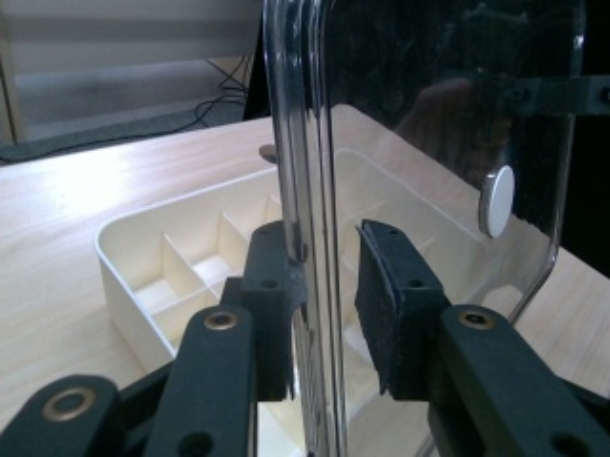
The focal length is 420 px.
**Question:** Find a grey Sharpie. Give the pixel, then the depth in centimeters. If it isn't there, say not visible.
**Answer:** not visible

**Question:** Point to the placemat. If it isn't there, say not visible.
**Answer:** not visible

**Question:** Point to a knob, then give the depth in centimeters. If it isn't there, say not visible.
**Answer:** 498,200, 24.5cm

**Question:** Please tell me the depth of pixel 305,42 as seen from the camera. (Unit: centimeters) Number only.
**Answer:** 7.7

